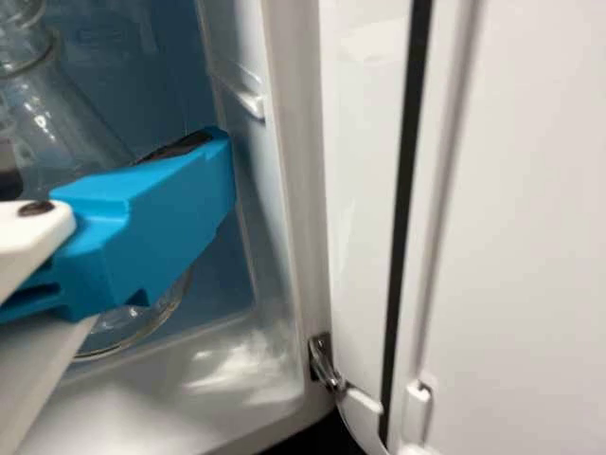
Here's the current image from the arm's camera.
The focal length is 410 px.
Depth of the spot at (334,131) from the viewer? Roughly is fine. Answer: 0.14 meters
Estimate the real-world distance between the spot at (149,365) and the spot at (436,131). Roughly is fine. Answer: 0.22 meters
How far is it from the spot at (245,138) over to the spot at (288,173)? Roughly is fine. Answer: 0.03 meters
Estimate the distance that separates the spot at (342,145) and the spot at (517,217). Roughly is fine. Answer: 0.06 meters
Please report the distance between the lens and the spot at (517,217). Roughly is fine. Answer: 0.11 meters
